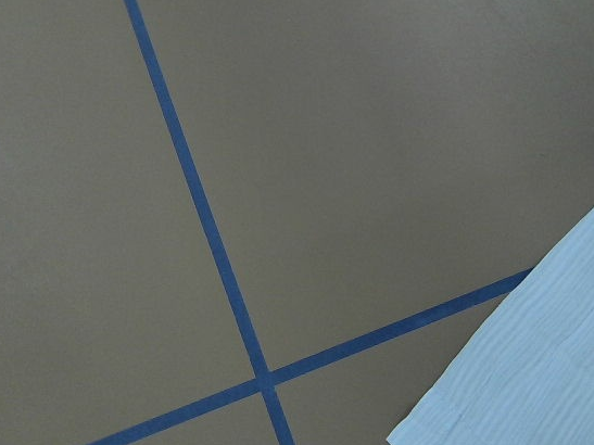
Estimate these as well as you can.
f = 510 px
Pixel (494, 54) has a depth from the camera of 0.401 m.
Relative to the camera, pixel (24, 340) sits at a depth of 0.368 m.
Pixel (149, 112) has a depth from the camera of 0.401 m.
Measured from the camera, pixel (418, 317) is 0.363 m away.
